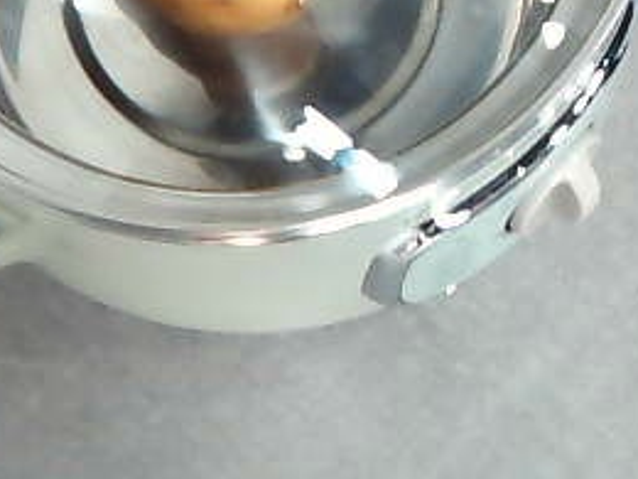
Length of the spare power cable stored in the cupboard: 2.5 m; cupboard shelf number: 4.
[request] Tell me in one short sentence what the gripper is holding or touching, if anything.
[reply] No gripper fingers can be seen, so nothing is visibly being held or touched.
[request] Could you check which is nearer to the camera, the pot at pixel (x=246, y=271) or the surface at (x=182, y=148)? Reply in plain English.
[reply] It looks like the pot at pixel (x=246, y=271) is nearer.
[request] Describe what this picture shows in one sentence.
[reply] A close view of part of a round, shiny metal vessel with a pale outer band, resting on a plain grey surface, with an orange shape visible in its middle.
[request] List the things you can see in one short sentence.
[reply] A shiny round metal bowl-like object with a pale outer rim and small side tabs, something orange showing in its middle, and a grey surface.
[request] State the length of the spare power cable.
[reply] 2.5 m
